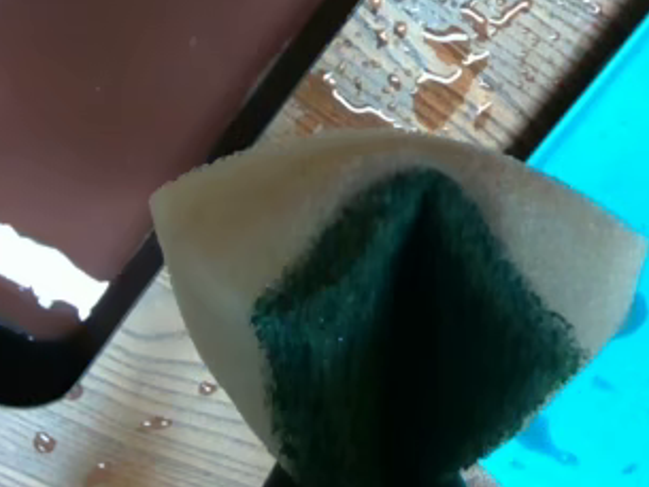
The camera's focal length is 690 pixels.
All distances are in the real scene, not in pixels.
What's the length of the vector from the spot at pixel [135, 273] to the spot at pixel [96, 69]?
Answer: 85 mm
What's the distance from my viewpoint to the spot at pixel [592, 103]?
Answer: 277 mm
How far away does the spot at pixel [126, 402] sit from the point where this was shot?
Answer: 335 mm
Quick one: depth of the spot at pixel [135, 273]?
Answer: 295 mm
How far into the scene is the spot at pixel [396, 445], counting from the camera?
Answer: 71 mm
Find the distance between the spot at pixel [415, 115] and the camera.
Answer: 279 mm
